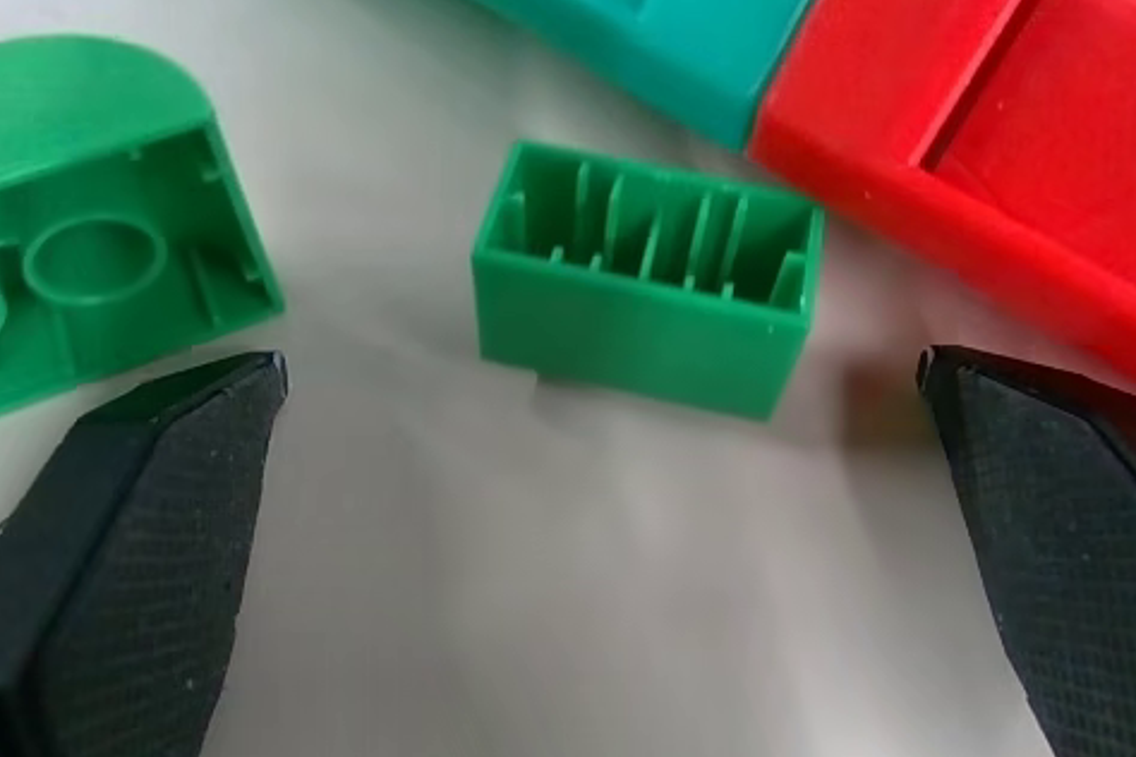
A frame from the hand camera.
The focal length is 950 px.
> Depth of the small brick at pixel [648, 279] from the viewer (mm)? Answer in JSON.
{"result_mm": 92}
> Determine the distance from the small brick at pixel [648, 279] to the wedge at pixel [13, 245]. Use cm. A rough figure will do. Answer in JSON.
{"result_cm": 6}
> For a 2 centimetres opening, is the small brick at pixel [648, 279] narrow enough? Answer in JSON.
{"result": false}
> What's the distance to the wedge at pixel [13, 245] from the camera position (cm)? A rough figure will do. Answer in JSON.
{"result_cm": 9}
